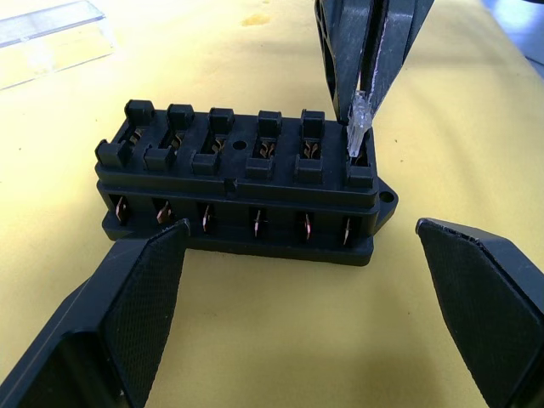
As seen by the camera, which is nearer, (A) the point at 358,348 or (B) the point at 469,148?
(A) the point at 358,348

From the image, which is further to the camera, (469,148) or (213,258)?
(469,148)

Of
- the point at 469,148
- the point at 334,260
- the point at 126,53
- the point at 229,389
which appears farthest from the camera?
the point at 126,53

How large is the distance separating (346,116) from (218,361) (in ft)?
0.28

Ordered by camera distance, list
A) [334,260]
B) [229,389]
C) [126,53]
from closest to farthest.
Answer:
[229,389], [334,260], [126,53]

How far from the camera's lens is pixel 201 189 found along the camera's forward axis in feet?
0.35

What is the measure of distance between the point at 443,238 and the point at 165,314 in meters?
0.07

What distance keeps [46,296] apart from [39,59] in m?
0.17

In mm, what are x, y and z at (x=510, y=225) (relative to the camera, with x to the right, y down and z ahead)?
(88, 9, 122)

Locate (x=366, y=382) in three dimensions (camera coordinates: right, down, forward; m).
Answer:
(0.026, 0.049, 0.091)

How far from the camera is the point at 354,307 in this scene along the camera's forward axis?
106 mm

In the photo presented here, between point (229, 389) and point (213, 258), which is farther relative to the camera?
point (213, 258)

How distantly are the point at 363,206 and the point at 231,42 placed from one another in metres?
0.16

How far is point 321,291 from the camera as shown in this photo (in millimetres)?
110

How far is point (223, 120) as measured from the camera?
0.390ft

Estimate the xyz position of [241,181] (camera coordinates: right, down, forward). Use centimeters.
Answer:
(-0.9, -0.7, 10.4)

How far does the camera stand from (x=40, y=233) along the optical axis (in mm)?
126

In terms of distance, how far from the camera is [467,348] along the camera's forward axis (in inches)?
3.04

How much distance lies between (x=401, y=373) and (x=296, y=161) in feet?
0.22

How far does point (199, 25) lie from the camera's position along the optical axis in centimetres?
23.4

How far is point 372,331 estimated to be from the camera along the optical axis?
10.0 cm

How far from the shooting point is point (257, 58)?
0.20m
